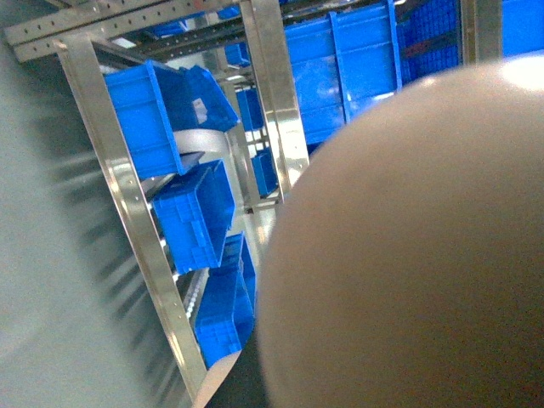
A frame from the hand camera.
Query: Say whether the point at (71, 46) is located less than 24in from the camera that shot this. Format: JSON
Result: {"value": false}
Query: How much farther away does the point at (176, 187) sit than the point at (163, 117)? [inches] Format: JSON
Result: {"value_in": 10.2}
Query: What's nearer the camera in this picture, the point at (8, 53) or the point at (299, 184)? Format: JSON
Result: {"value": "point at (299, 184)"}
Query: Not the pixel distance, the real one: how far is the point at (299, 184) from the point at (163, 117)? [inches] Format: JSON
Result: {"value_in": 42.8}
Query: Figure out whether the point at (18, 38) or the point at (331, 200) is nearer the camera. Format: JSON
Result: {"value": "point at (331, 200)"}
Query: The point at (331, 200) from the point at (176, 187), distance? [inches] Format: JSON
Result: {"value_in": 52.0}
